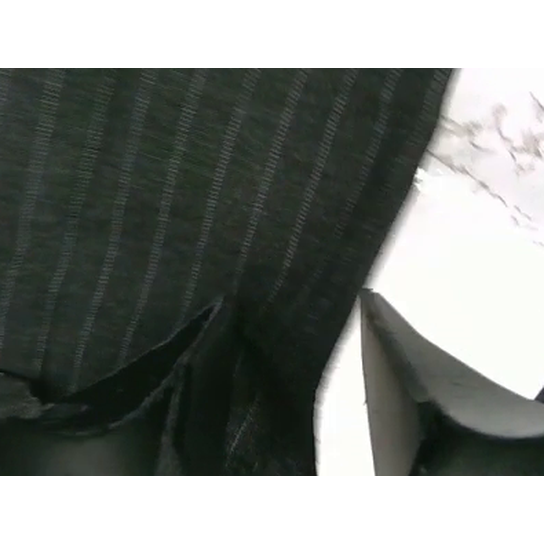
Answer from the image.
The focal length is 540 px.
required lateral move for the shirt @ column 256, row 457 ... left
